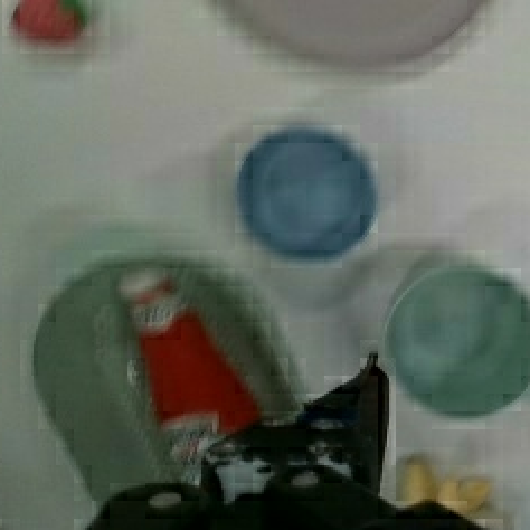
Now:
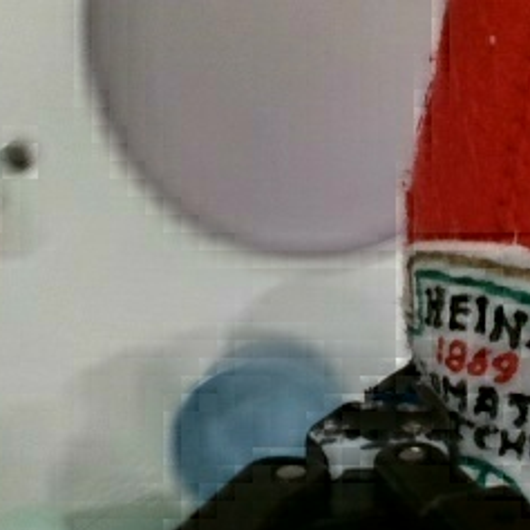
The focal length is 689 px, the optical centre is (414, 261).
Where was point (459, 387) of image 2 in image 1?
moved
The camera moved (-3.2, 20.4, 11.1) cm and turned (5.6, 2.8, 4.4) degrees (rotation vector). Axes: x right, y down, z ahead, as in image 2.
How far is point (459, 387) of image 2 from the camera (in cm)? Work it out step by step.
Same point in image 1: it moved, so can't triangulate
Depth ≈ 13.6 cm
